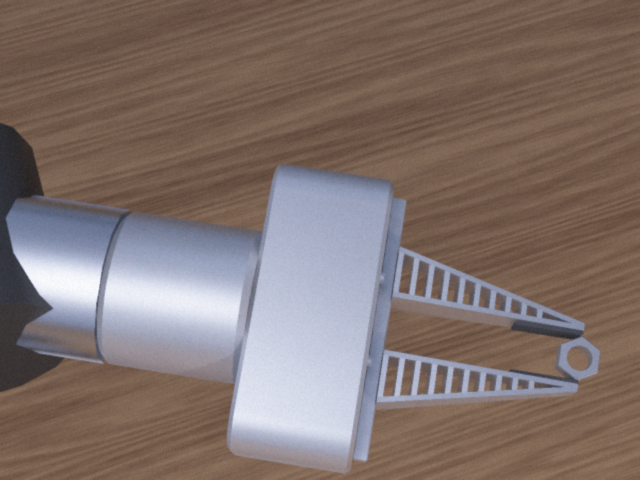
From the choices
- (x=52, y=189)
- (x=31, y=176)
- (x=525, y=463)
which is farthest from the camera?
(x=52, y=189)

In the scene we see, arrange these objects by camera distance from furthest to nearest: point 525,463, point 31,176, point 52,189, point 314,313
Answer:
point 52,189 → point 525,463 → point 31,176 → point 314,313

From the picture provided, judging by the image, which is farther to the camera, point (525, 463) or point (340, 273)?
point (525, 463)

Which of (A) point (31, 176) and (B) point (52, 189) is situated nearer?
(A) point (31, 176)

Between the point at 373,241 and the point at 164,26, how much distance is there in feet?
1.798

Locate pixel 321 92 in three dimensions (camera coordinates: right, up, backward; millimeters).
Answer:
(1, 119, -915)

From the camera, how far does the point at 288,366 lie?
440 millimetres

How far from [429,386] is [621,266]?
1.416 ft

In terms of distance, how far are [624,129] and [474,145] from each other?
121 mm

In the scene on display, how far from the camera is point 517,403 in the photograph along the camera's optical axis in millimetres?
790

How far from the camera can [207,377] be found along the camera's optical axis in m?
0.461

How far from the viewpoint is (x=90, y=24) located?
37.32 inches

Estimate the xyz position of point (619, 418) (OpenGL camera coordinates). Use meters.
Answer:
(0.207, -0.124, -0.785)

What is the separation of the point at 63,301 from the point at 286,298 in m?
0.087

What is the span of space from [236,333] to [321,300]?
0.036 meters

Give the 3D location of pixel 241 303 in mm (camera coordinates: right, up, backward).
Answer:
(-31, -25, -441)

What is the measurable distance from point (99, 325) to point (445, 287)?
0.457ft

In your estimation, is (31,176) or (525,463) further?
(525,463)

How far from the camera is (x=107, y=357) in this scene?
1.506ft

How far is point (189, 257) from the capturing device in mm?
446

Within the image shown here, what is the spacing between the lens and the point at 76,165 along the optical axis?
88.2cm

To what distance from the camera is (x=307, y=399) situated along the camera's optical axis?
436 millimetres

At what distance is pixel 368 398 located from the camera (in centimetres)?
45.5
